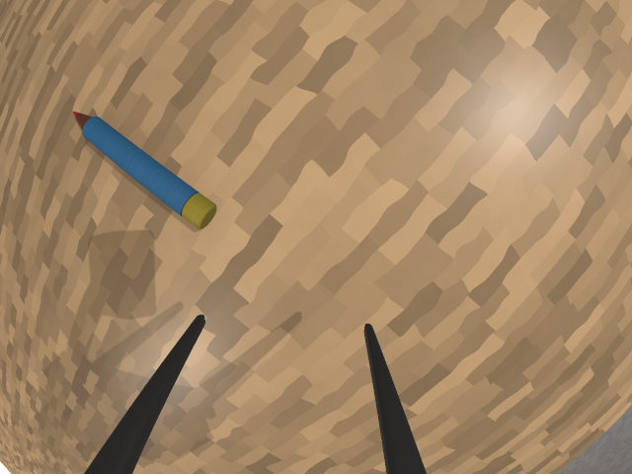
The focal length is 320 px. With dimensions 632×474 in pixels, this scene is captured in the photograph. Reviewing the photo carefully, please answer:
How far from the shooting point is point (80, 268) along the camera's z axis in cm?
18.5

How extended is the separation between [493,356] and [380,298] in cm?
8.3

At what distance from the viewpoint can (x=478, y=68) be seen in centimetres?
13.1

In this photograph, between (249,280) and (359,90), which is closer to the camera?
(359,90)

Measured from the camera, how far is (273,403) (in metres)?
0.184

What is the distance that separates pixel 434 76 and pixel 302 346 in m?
0.161

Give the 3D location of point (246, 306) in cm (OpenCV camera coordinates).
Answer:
(-3.9, 3.9, 17.2)

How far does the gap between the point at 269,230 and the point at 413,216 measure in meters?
0.073

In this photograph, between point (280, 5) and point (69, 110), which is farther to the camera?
point (69, 110)

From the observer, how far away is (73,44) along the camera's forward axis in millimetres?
153

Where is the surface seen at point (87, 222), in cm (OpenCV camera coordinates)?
(-15.6, -1.0, 17.7)

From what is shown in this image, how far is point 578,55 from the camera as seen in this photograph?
0.387 ft

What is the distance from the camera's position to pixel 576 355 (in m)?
0.153

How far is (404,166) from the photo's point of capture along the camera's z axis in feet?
0.481

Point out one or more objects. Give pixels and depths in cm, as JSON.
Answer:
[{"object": "marker", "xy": [148, 172], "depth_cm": 14.8}]

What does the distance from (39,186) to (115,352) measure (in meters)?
0.143

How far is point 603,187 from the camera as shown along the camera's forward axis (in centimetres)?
13.1
